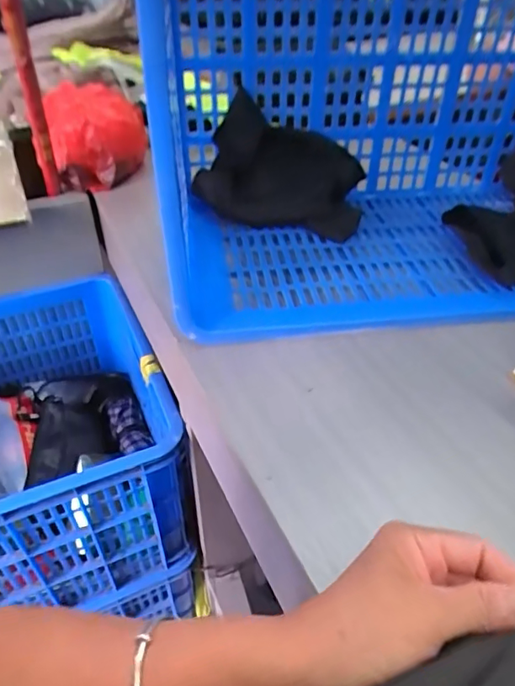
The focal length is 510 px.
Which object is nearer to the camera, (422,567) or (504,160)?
(422,567)

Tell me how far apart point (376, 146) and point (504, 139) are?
19.4cm

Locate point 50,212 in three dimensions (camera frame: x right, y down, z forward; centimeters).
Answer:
(-31.0, -19.5, 75.9)

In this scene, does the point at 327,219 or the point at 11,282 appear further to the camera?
the point at 11,282

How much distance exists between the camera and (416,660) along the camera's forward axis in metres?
0.238

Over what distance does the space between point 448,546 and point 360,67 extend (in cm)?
61.1

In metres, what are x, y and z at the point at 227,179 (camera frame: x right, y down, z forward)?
(-0.039, -0.215, 0.666)

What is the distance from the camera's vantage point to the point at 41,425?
836 millimetres

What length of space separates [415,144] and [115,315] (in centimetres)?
55.8

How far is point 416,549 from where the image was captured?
0.887 feet

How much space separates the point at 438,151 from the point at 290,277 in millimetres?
337

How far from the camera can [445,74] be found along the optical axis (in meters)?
0.690

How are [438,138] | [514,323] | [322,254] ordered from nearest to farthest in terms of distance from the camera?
1. [514,323]
2. [322,254]
3. [438,138]

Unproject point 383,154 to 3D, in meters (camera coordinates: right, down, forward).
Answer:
(0.185, -0.277, 0.746)

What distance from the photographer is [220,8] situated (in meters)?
0.626

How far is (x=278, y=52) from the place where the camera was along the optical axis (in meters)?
0.640

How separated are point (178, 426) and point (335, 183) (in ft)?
1.361

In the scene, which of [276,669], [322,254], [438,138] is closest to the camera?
[276,669]

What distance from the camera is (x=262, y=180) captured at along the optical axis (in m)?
0.671

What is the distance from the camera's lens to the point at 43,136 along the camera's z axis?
0.715 meters

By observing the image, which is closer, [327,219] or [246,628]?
[246,628]

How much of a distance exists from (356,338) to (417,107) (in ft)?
1.274

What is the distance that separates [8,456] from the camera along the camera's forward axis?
0.788 m
